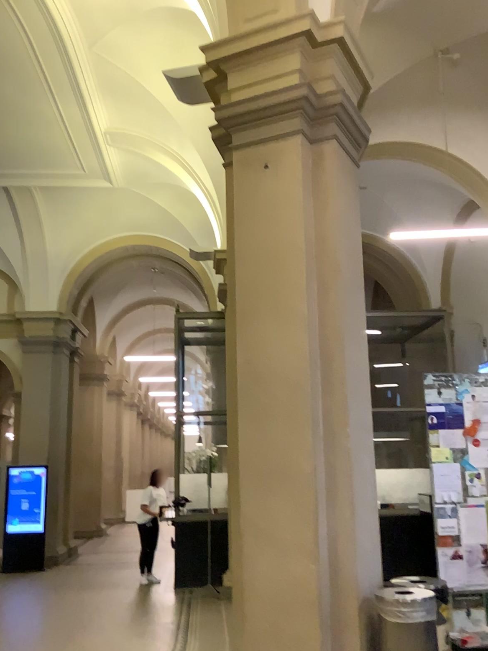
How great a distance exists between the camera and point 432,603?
4.01 metres

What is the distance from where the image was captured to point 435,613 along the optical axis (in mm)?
3997

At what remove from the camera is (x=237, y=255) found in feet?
15.6

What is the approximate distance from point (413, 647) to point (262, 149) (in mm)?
3372

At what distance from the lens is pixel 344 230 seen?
16.3ft

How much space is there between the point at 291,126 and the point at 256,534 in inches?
111

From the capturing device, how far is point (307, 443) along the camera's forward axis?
4.25m

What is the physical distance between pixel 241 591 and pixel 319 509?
2.54ft

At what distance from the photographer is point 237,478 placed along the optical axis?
4519 mm

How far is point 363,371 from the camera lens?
186 inches

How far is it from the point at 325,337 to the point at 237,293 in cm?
70

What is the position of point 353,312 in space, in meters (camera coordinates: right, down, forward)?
(0.79, -0.10, 4.79)

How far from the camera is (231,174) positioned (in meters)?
4.88

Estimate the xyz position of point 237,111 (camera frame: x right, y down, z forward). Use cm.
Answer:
(-4, -154, 484)

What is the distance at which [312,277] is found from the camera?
456 centimetres

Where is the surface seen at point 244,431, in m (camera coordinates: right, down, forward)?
(0.00, 0.72, 4.51)
